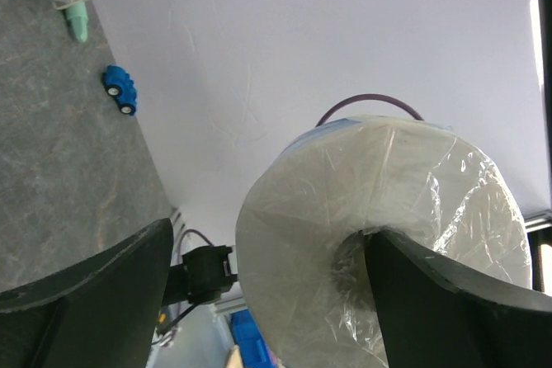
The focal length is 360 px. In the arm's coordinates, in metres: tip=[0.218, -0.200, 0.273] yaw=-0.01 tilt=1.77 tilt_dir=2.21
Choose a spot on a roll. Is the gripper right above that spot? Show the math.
Roll: at (375, 172)
Where the gripper would land: left of the picture
Gap right in the picture ~ -0.012 m, after correcting for the viewing angle (in raw pixels, the point is right of the landing spot)
Gap up in the picture ~ -0.018 m
Picture right, in the arm's axes = (cos(yaw), sin(yaw)) = (cos(-0.01), sin(-0.01)) = (1.000, -0.010)
Picture up, in the arm's axes = (-sin(yaw), cos(yaw)) = (0.010, 1.000)
Move = gap right * picture right + gap up * picture up = -0.012 * (1.000, -0.010) + (-0.018) * (0.010, 1.000) = (-0.012, -0.018) m
Target = tip + move = (0.218, -0.200) + (-0.012, -0.018) = (0.206, -0.218) m
Length of the move = sqrt((-0.012)**2 + (-0.018)**2) = 0.022 m
Lined up (within 0.02 m)? 0.022 >= 0.02, so no
